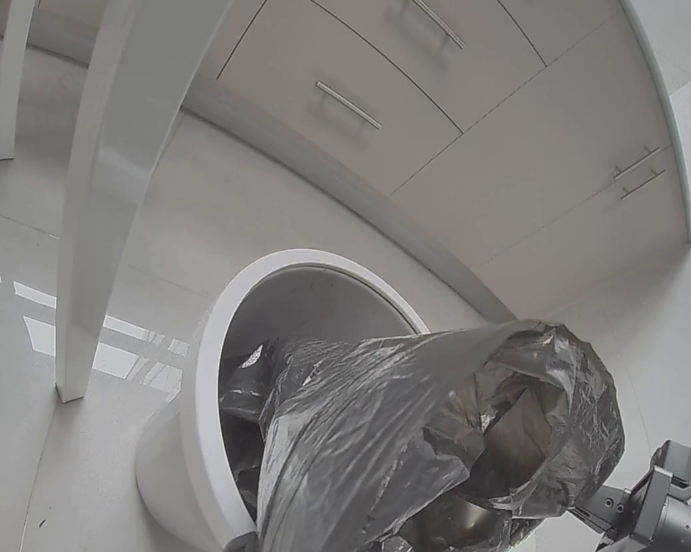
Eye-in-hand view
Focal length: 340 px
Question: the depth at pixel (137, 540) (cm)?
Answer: 22.0 centimetres

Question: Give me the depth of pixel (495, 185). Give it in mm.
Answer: 829 millimetres

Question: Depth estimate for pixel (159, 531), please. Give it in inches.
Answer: 9.5 inches

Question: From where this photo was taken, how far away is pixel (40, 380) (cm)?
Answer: 24.0 centimetres

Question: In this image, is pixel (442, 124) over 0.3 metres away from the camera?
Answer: yes

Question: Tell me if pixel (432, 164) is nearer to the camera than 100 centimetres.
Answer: yes

